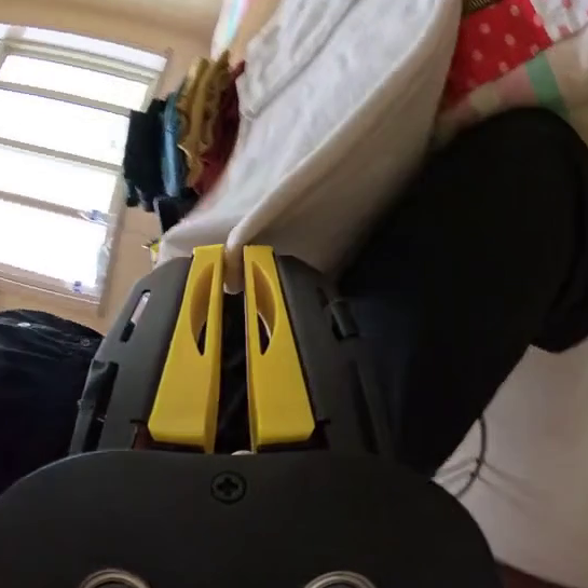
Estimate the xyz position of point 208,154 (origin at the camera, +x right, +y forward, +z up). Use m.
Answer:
(-0.203, 0.674, 0.344)

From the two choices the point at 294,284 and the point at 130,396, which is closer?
the point at 130,396

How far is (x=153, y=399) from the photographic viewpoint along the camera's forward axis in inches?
2.54

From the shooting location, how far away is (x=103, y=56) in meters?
1.49

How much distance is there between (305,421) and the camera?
0.219ft

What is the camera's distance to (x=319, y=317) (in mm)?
90

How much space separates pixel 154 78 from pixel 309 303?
8.113 feet

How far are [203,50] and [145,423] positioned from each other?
2521 mm

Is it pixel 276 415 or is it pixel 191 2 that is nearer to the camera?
pixel 276 415

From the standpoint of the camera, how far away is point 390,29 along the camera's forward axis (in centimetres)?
20.4

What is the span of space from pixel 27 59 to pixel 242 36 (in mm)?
2084

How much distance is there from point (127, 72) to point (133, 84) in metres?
0.11

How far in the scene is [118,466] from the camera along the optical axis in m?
0.04

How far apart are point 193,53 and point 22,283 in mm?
2079

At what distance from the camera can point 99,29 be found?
131.1 cm

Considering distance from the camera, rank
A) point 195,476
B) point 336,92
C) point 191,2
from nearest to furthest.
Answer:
point 195,476 → point 336,92 → point 191,2

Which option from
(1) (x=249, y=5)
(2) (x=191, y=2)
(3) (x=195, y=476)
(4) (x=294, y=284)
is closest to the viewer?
(3) (x=195, y=476)

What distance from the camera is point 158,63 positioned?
164.8 cm

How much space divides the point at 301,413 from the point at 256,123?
1.717 ft

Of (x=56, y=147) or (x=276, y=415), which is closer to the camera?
(x=276, y=415)

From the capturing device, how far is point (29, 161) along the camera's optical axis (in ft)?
4.66

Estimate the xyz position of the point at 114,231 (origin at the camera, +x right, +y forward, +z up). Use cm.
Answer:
(-115.9, 170.3, 39.3)

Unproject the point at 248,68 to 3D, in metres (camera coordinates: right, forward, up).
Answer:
(-0.079, 0.546, 0.494)
